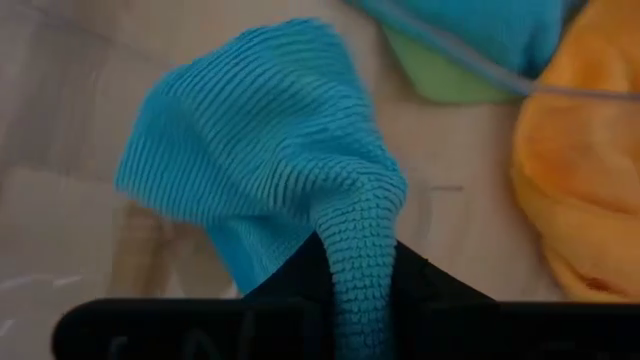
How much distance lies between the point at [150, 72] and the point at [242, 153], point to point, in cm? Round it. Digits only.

6

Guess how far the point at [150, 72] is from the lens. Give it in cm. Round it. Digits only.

13

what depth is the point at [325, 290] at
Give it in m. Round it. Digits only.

0.06

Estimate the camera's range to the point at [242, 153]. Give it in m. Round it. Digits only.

0.10

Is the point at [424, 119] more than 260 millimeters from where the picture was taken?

no

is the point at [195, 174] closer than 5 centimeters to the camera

no

